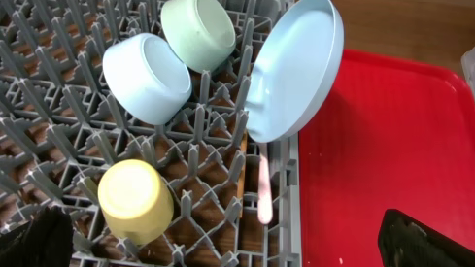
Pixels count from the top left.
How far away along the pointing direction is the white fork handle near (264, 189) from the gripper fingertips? approx. 24.2 centimetres
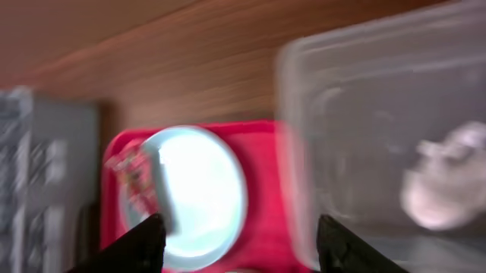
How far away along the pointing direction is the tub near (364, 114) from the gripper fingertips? approx. 18.7 centimetres
